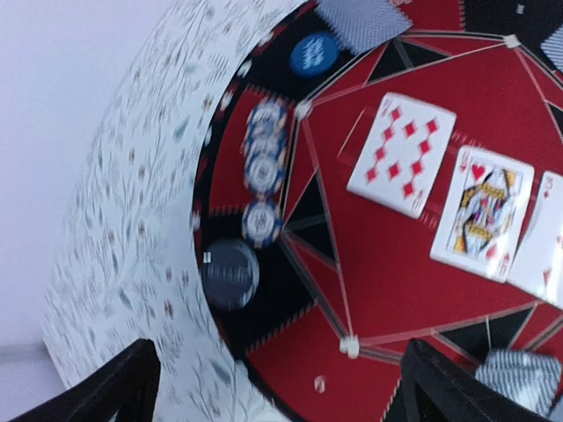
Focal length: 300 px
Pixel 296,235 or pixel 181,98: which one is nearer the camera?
Pixel 296,235
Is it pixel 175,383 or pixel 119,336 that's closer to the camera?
Pixel 175,383
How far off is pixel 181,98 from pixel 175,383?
Roughly 340 mm
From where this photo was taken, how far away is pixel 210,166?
Roughly 298 mm
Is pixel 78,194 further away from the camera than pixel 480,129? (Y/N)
Y
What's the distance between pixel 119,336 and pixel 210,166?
Roughly 268 mm
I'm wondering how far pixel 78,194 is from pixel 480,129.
Roughly 566 mm
